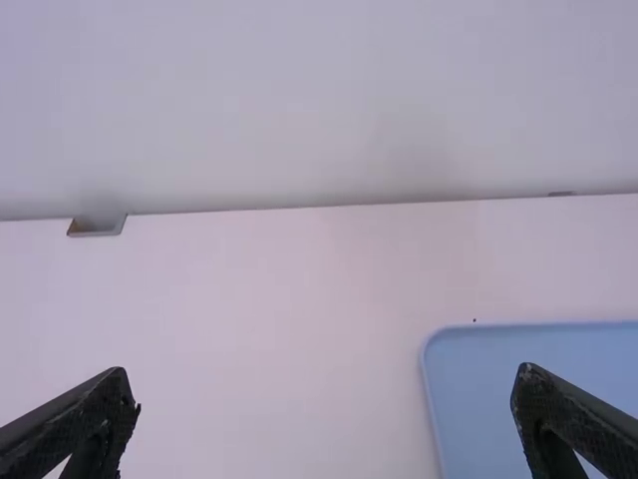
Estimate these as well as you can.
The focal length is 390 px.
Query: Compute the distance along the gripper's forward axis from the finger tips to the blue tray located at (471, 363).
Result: 19.5 centimetres
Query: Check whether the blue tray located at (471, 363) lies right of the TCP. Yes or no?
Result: yes
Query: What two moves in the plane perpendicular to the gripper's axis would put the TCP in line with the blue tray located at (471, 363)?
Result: 13.2 centimetres to the right, then 17.4 centimetres down
